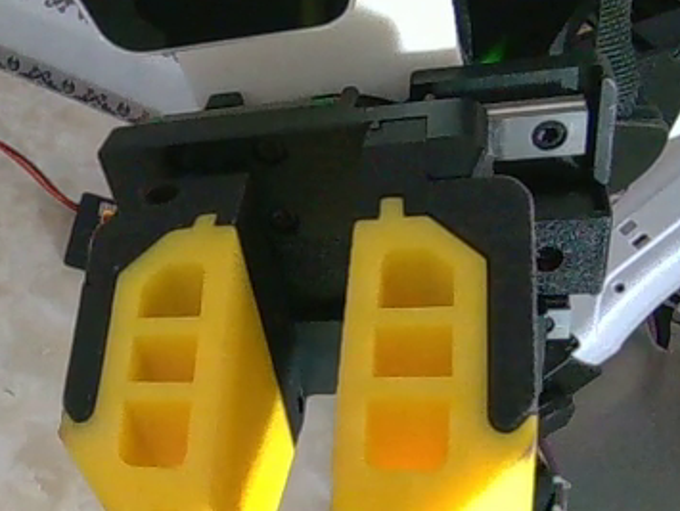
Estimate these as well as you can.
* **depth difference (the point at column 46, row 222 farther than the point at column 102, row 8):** 0.430 meters.
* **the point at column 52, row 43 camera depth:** 0.721 meters.
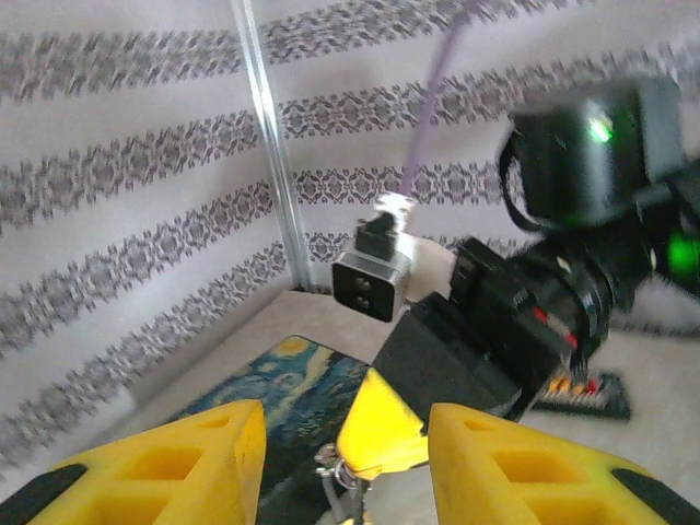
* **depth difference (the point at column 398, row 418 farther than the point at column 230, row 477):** 0.102 meters.
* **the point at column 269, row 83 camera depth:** 0.814 meters.
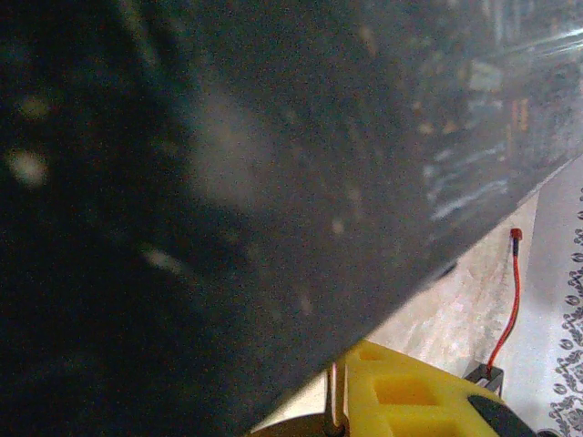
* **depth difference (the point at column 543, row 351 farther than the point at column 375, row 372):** 0.424 meters.
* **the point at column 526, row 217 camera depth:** 0.428 meters.
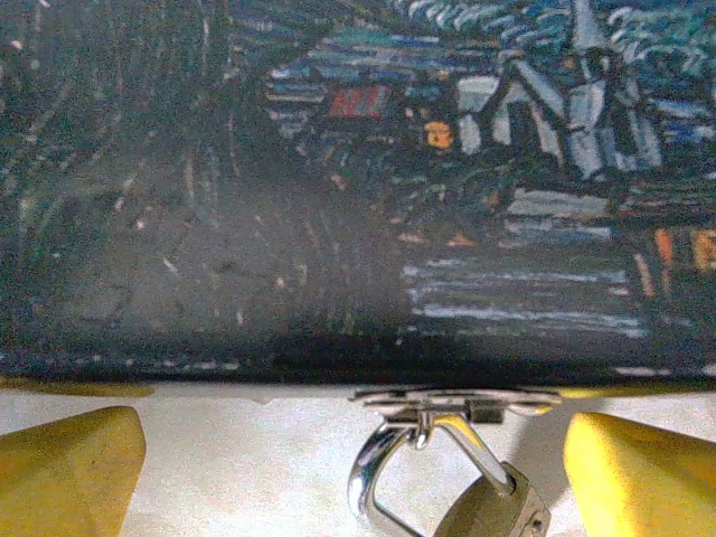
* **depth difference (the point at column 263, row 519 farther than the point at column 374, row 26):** 0.060 meters.
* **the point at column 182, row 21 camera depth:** 0.053 meters.
